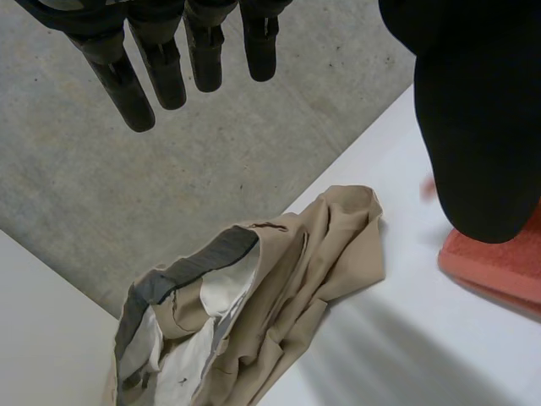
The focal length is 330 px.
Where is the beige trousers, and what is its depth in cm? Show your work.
Location: (321, 263)
Opposite edges: (211, 240), (283, 373)
Size in pixels = √((283 − 211)² + (373 − 240)²) = 151 px
Real size ≈ 14.9 cm
Depth = focal length × real size / size in pixels = 330 × 14.9 / 151 = 32.6 cm
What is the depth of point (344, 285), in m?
0.33
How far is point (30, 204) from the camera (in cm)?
59.2
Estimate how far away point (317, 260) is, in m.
0.35
